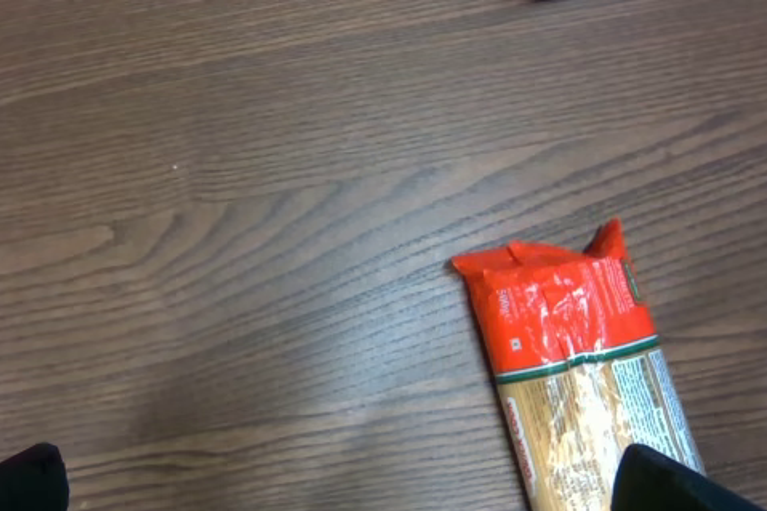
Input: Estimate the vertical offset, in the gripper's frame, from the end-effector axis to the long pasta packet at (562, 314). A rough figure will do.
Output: Move 50 mm down.
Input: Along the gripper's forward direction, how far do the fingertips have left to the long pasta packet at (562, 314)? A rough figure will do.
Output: Close to 152 mm.
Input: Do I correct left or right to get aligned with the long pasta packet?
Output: Right.
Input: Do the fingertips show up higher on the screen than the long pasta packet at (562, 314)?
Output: No.
